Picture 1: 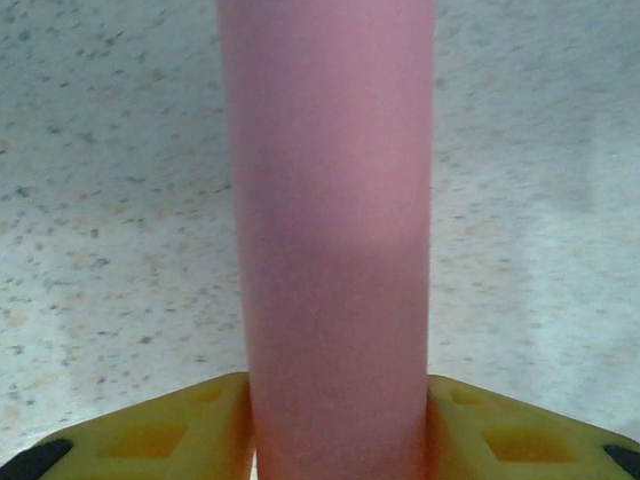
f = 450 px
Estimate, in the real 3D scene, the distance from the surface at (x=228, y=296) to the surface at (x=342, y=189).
Approx. 5.1 inches.
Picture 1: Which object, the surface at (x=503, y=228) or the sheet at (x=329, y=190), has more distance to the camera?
The surface at (x=503, y=228).
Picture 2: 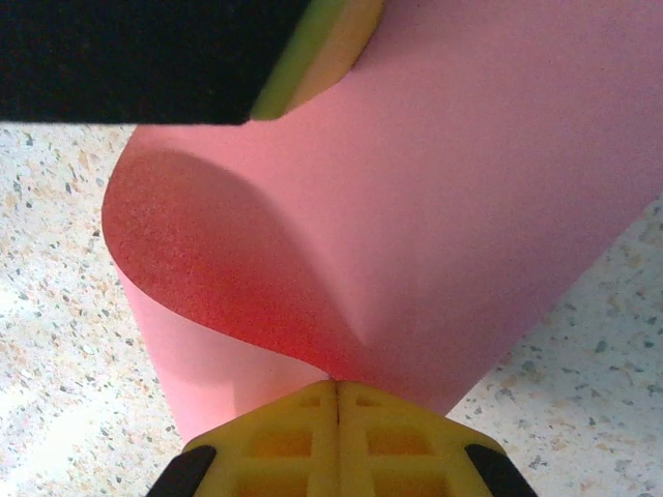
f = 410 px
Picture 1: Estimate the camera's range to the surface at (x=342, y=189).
Approx. 3.2 inches.
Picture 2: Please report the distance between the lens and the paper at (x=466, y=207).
Approx. 3.3 inches.
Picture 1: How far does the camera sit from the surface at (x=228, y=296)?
Approx. 7.7 inches.
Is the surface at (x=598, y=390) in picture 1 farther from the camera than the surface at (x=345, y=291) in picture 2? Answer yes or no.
Yes.
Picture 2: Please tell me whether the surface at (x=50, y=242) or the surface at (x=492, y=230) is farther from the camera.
The surface at (x=50, y=242).
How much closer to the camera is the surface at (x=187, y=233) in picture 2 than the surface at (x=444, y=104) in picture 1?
5.2 inches.
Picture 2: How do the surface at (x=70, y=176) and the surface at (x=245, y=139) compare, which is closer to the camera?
The surface at (x=245, y=139).
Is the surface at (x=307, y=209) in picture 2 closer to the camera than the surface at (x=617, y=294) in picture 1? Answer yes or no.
Yes.
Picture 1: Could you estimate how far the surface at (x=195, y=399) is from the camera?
Approx. 3.1 inches.
